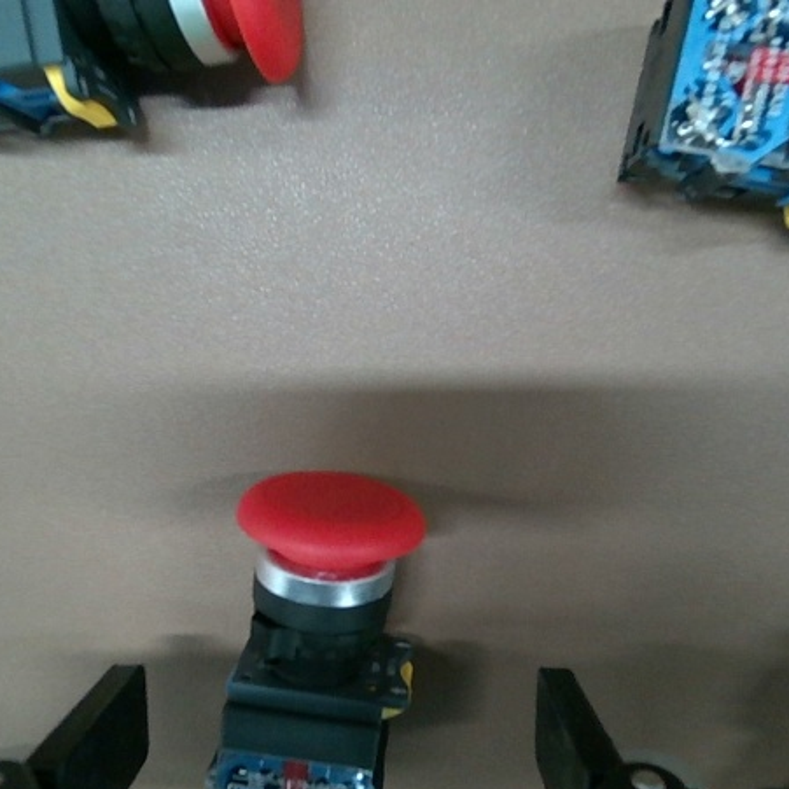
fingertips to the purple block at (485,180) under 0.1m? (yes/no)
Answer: no purple block in this image
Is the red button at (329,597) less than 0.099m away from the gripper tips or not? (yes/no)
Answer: yes
